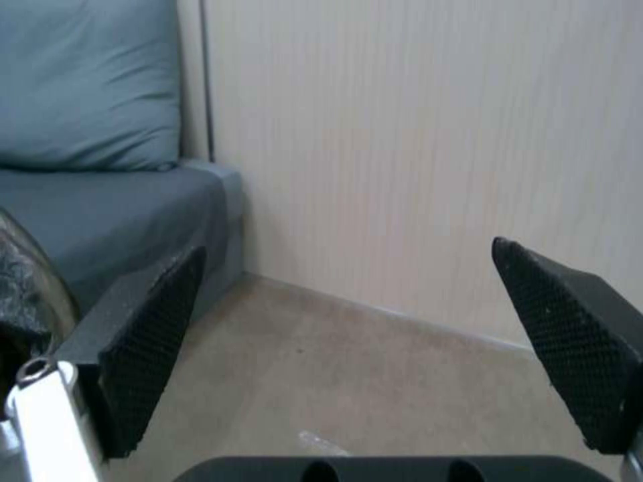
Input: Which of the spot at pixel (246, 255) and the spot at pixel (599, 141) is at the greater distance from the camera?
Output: the spot at pixel (246, 255)
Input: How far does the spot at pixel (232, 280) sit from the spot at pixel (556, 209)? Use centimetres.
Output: 87.0 cm
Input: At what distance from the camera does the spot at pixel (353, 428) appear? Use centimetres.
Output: 64.1 cm
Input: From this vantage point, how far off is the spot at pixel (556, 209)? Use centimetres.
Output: 71.8 cm
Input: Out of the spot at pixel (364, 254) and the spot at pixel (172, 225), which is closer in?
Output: the spot at pixel (172, 225)
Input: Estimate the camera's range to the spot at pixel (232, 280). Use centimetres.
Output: 103.1 cm
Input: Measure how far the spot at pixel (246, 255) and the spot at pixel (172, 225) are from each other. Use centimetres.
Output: 40.7 cm
